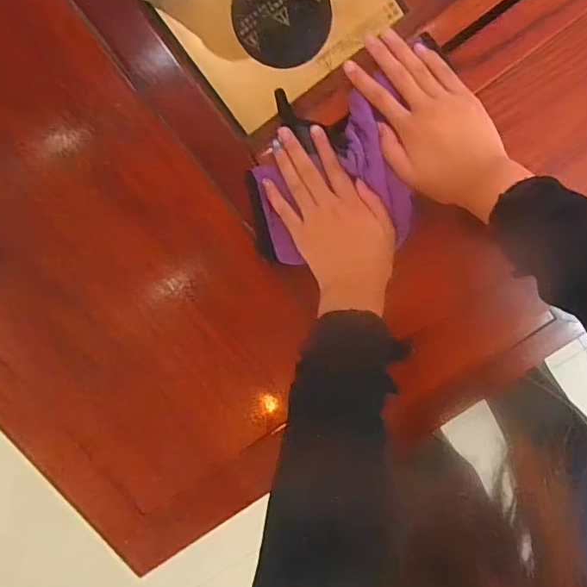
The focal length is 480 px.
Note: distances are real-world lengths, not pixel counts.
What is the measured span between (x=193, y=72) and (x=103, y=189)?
141 mm

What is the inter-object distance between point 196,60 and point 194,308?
9.42 inches

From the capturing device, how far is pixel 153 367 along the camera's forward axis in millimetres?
526

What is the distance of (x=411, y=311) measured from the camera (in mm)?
478

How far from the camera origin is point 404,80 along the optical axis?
15.70 inches

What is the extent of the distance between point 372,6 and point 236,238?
0.830 feet

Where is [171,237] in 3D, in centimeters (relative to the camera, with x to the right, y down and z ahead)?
(-11.4, -5.7, 50.4)

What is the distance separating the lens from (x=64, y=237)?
1.704 ft

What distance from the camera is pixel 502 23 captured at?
39.4 centimetres

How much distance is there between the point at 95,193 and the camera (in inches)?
19.83

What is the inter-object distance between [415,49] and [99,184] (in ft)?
1.055

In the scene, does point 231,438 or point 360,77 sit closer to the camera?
point 360,77

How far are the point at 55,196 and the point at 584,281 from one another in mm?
473

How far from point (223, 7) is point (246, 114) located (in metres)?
0.100

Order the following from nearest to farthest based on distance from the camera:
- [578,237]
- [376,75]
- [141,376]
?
1. [578,237]
2. [376,75]
3. [141,376]

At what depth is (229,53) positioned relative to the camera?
0.481 m

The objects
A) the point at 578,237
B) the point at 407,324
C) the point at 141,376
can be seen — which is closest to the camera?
the point at 578,237

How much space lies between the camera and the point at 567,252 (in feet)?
0.967

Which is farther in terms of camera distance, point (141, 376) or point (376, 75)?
point (141, 376)

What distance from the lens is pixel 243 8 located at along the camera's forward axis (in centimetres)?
45.8

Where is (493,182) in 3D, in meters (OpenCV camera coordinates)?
(0.167, -0.093, 0.372)

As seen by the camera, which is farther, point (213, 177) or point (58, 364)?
point (58, 364)

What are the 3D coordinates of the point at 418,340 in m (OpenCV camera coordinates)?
(0.130, 0.048, 0.480)
